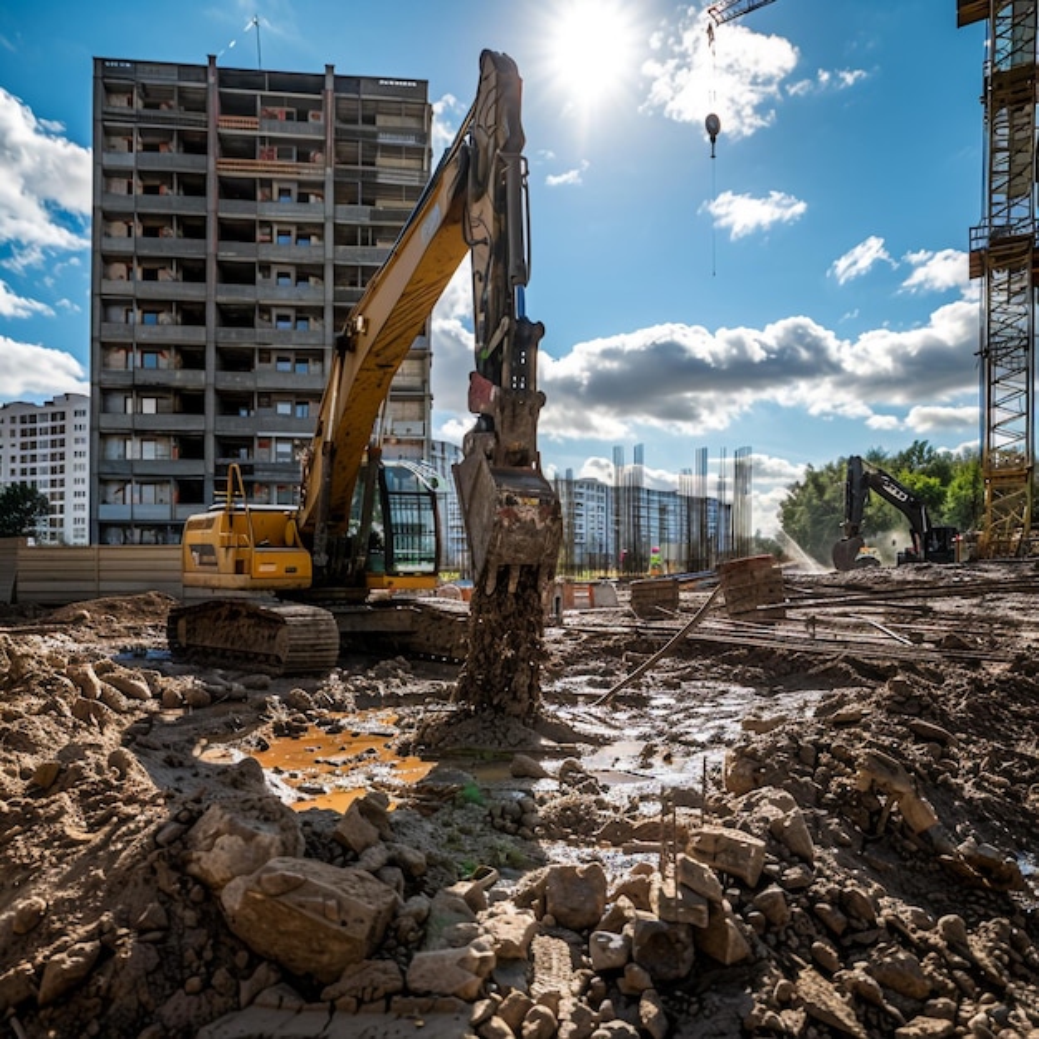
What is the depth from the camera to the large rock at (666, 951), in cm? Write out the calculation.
Opposite edges: (654, 916), (654, 981)
Physical size across the line of sight ≈ 22.8 cm
Size in the image = 981 - 916 = 65 px
Focal length ≈ 790 px
Distance = focal length × physical size / size in the image = 790 × 22.8 / 65 = 277.1 cm
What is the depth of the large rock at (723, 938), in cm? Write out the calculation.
Opposite edges: (712, 908), (746, 961)
Physical size across the line of sight ≈ 21.9 cm
Size in the image = √((746 - 712)² + (961 - 908)²) = 63 px
Distance = focal length × physical size / size in the image = 790 × 21.9 / 63 = 274.6 cm
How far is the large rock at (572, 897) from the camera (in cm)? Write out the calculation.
Opposite edges: (576, 864), (576, 931)
Physical size across the line of sight ≈ 25.5 cm
Size in the image = 931 - 864 = 67 px
Distance = focal length × physical size / size in the image = 790 × 25.5 / 67 = 300.7 cm
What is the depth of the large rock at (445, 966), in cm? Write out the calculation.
Opposite edges: (405, 983), (496, 963)
Physical size across the line of sight ≈ 30.5 cm
Size in the image = √((496 - 405)² + (983 - 963)²) = 93 px
Distance = focal length × physical size / size in the image = 790 × 30.5 / 93 = 259.1 cm
